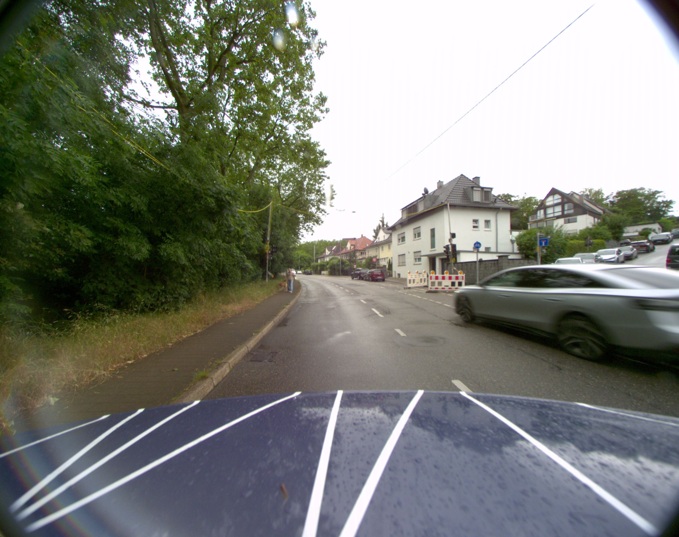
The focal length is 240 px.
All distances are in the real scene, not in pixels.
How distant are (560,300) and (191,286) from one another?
8.96m

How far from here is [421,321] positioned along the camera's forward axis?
24.9 ft

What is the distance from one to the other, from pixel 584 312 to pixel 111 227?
8263 millimetres

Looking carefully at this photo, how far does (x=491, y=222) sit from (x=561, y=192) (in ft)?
136

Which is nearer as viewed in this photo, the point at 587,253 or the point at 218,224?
the point at 218,224

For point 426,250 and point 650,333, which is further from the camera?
point 426,250

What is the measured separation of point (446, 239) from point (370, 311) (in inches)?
708

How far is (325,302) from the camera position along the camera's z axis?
12.0 metres

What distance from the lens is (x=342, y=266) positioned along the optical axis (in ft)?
181

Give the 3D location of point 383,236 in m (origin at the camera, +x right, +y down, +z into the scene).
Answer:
(9.90, -8.02, 55.93)

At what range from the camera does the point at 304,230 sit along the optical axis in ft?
99.6

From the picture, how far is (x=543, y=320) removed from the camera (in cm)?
433

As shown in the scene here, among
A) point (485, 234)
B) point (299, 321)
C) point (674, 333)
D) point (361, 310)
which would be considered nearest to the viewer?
point (674, 333)

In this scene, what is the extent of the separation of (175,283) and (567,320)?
344 inches

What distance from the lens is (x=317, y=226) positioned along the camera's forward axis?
30.3m

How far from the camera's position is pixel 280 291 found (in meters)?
17.0

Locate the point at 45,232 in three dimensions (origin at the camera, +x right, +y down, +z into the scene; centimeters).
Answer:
(-461, -61, 373)

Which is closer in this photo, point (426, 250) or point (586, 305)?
point (586, 305)

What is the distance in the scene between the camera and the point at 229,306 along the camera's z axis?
900cm

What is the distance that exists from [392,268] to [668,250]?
2724 centimetres

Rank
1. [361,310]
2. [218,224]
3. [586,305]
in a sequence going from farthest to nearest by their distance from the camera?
[361,310], [218,224], [586,305]

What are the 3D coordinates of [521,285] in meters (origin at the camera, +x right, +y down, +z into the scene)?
(3.75, 0.30, 4.94)

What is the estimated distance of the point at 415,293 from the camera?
15.2m
